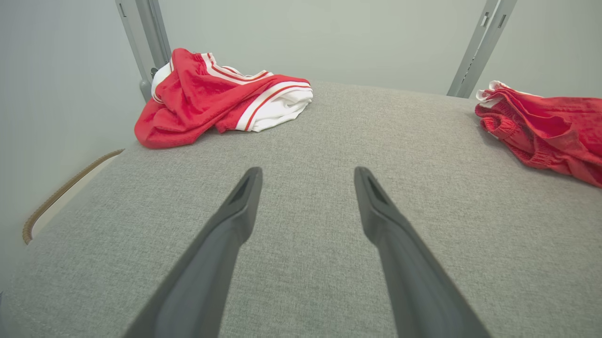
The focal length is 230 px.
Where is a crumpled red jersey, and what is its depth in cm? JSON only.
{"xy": [207, 105], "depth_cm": 30.2}
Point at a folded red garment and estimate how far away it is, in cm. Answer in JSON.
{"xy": [546, 131], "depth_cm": 25.8}
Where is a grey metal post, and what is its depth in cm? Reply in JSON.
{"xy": [150, 37], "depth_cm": 74.6}
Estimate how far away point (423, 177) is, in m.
0.251
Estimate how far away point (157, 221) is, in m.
0.208
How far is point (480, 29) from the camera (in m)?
0.630
